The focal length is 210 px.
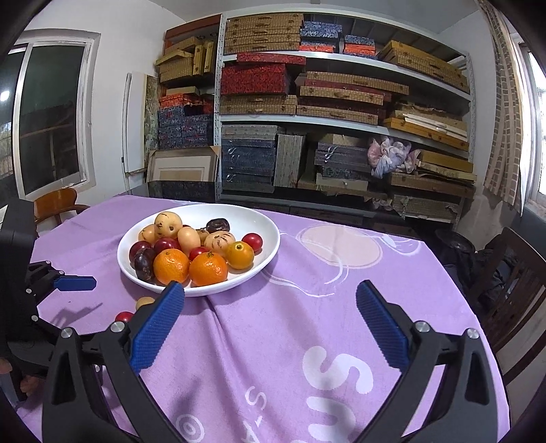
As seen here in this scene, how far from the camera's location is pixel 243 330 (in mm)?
194

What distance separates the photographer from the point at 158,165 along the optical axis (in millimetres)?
1458

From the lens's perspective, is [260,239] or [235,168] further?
[235,168]

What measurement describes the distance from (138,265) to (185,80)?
5.899ft

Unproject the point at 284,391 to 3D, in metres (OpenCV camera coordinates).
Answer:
(0.013, 0.141, 0.135)

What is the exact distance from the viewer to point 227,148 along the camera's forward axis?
56.02 inches

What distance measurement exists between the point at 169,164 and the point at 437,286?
5.532 ft

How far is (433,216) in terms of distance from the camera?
1118 millimetres

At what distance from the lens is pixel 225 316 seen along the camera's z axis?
20.6 centimetres

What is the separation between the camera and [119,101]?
1055 mm

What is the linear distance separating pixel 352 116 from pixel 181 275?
131.2 centimetres

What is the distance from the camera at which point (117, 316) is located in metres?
0.16

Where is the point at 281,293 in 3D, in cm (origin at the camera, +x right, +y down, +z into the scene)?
(1.4, 8.5, 24.8)

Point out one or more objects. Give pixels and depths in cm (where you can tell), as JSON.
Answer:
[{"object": "tan fruit", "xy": [145, 302]}, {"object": "bowl", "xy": [270, 239], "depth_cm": 32.4}]

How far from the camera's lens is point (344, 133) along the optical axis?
1287 millimetres

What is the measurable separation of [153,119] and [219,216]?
1.63 metres

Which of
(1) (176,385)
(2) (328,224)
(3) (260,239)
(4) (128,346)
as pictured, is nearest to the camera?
(4) (128,346)

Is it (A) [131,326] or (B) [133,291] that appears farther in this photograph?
(B) [133,291]
